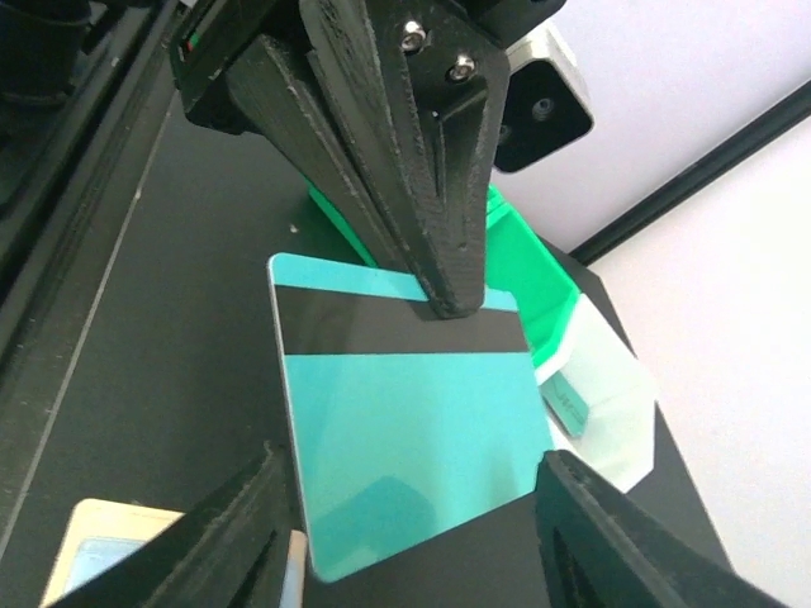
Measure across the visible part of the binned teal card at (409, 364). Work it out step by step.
Real span ≈ 5.4 cm
Opposite edges: (395, 272), (436, 535)
Span in pixels = √((436 − 395)² + (535 − 272)²) = 266 px
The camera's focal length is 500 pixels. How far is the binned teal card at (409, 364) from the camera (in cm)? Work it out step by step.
Distance = focal length × real span ÷ span in pixels = 500 × 5.4 ÷ 266 = 10.2 cm
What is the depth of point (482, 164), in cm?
13.0
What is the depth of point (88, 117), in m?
0.315
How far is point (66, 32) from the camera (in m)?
0.253
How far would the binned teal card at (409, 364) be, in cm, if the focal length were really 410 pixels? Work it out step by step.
Distance = focal length × real span ÷ span in pixels = 410 × 5.4 ÷ 266 = 8.3 cm
